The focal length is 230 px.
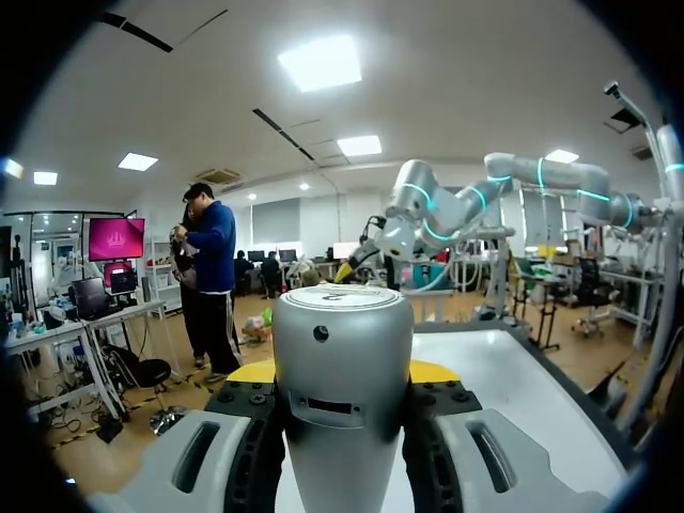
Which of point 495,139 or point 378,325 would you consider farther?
point 495,139

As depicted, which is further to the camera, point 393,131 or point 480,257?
point 480,257

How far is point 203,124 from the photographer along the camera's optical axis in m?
1.86

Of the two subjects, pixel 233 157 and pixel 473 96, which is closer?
pixel 473 96

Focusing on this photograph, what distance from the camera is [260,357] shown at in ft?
6.92

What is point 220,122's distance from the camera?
1938mm

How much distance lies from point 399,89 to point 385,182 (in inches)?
118.16

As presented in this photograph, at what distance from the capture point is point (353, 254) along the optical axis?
503mm

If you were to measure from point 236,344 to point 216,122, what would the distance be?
2.41 meters

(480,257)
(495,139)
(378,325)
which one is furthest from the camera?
(480,257)

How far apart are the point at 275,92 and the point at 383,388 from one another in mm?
2458

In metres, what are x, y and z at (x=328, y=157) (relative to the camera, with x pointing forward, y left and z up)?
(3.573, 0.323, 1.835)

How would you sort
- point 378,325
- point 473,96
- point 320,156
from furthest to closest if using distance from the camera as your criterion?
point 320,156 > point 473,96 > point 378,325

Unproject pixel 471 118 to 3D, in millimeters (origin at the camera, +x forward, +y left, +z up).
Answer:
(2076, -1558, 1835)

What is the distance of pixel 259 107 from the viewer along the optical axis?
1857 mm

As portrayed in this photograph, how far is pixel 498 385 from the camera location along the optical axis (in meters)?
0.36

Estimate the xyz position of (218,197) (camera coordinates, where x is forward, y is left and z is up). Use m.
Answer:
(4.475, 2.988, 1.562)

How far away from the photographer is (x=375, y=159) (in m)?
3.73

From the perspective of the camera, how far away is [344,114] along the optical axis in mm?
2246

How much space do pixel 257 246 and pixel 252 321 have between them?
3422 millimetres

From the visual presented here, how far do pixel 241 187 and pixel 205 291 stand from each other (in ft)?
12.31

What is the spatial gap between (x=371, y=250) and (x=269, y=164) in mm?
3761

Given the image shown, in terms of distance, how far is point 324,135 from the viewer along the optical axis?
2738 millimetres
